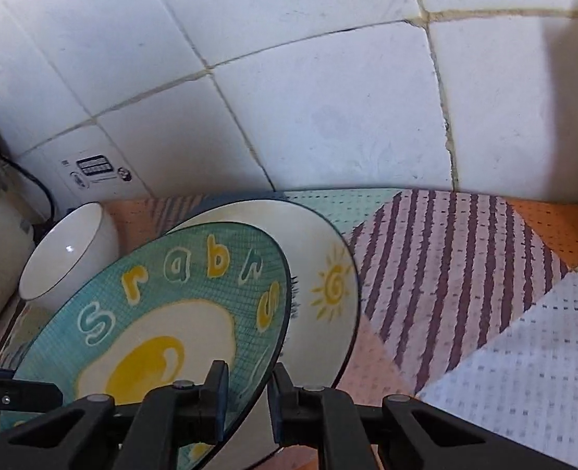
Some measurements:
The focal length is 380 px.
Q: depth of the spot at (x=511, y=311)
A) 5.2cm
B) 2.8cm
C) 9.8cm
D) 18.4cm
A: D
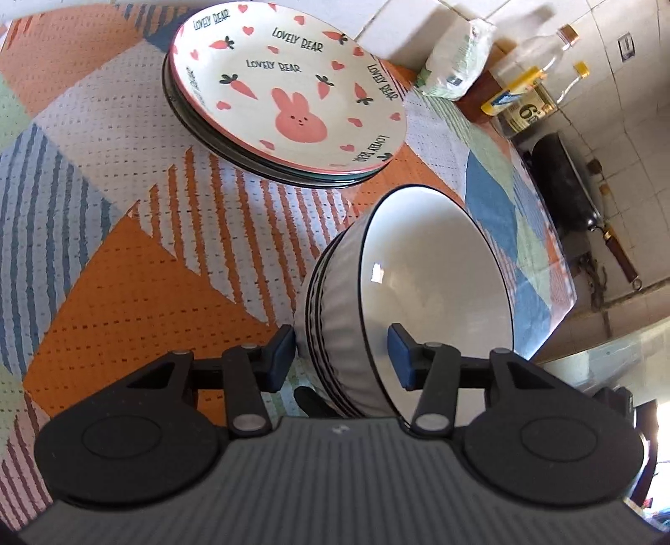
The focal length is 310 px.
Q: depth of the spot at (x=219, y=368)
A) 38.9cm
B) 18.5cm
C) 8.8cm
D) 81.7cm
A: C
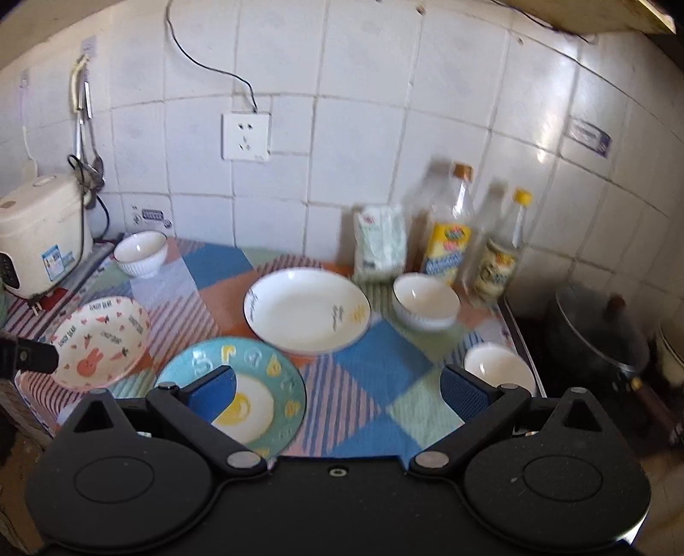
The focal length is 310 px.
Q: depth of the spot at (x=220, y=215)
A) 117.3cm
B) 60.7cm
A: B
